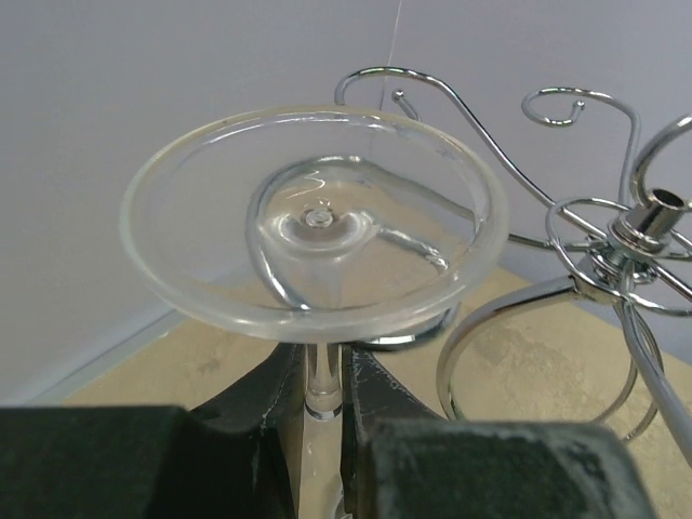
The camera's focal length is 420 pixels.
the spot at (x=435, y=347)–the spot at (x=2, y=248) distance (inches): 17.0
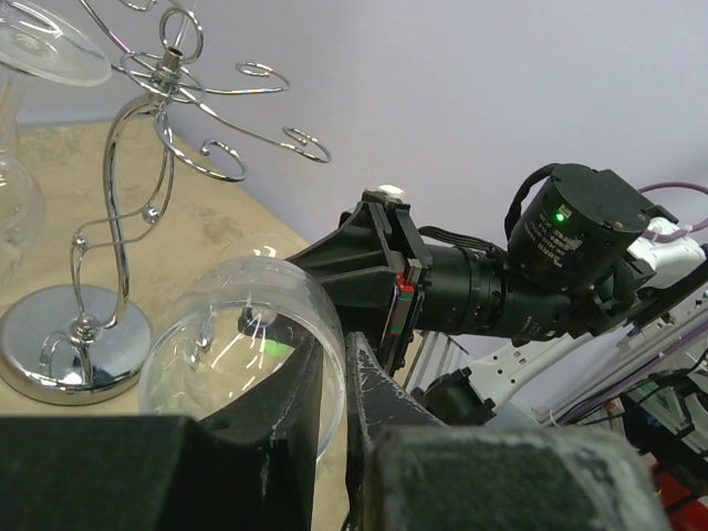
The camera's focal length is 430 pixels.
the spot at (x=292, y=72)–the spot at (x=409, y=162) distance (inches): 10.7
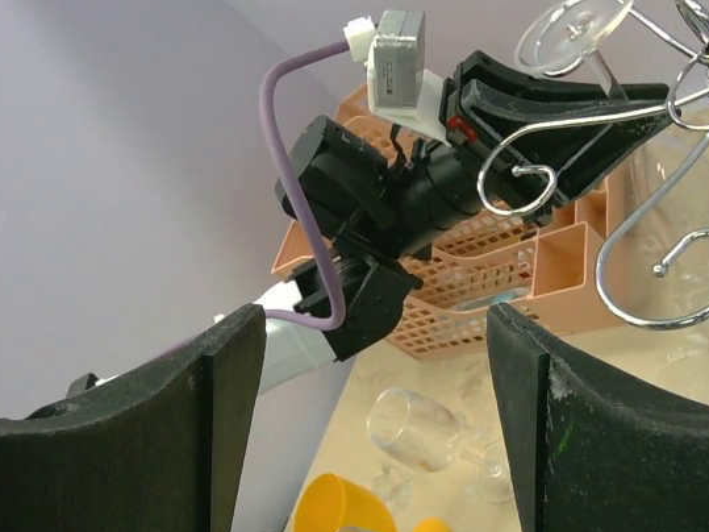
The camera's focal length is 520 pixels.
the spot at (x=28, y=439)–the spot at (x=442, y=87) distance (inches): 12.3
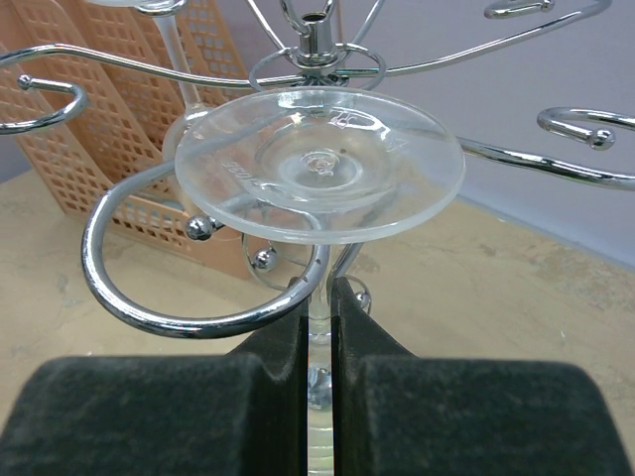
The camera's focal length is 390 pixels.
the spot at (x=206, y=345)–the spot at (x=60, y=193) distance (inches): 12.8
